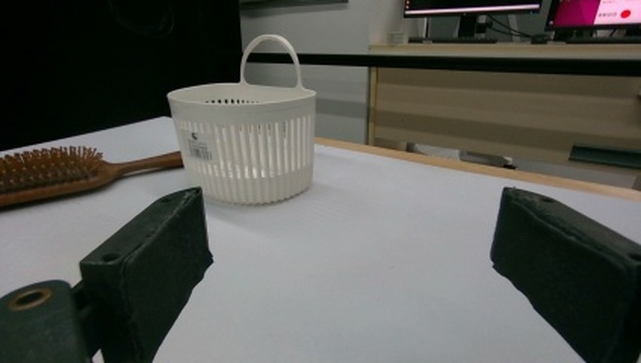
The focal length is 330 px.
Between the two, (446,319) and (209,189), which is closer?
(446,319)

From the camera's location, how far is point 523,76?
1.187 meters

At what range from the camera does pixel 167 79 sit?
1.101 m

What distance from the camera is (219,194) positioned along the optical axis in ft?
1.053

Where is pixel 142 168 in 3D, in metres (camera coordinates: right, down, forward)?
(-0.217, -0.015, 0.401)

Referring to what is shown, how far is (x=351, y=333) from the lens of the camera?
18.4 centimetres

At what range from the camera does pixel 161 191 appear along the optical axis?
1.185 feet

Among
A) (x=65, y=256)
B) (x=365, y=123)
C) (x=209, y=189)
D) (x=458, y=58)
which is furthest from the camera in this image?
(x=365, y=123)

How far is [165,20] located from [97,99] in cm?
36.6

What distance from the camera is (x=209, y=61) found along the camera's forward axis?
1281 mm

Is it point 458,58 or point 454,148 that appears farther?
point 454,148

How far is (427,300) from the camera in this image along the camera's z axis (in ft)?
0.679

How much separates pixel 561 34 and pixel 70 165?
1755 millimetres

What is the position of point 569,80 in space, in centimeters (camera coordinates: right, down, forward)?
(85.9, -34.5, 112.3)

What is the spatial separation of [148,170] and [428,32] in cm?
211.8

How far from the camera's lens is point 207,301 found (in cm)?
20.7

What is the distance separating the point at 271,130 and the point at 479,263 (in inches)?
7.91

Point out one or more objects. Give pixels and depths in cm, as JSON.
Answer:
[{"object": "basket", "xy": [244, 144], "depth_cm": 29.9}, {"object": "hairbrush", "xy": [67, 173], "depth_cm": 34.9}]
